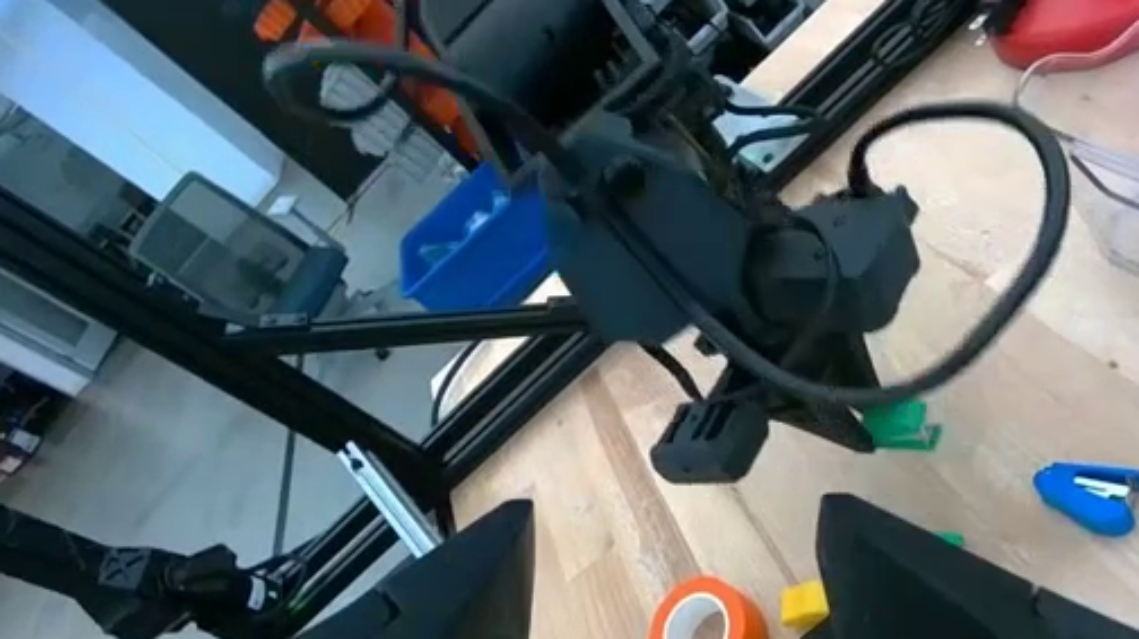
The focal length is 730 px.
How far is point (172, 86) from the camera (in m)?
4.12
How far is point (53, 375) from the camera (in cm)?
478.5
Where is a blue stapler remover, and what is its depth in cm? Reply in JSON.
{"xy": [1088, 497], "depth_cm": 31.2}
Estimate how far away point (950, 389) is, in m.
0.40
